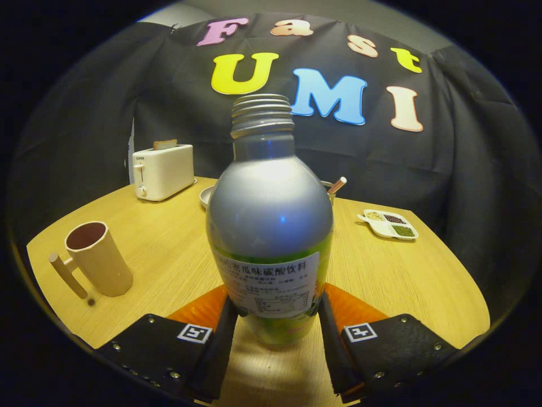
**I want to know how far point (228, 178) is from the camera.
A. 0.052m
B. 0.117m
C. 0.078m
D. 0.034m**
C

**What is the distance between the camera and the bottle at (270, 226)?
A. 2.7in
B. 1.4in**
A

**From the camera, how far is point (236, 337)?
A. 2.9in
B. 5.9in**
B

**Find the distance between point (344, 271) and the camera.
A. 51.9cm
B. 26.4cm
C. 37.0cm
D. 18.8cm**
B

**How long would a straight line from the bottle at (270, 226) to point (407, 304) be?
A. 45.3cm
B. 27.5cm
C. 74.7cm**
B

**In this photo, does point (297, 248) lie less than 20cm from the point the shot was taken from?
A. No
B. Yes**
B

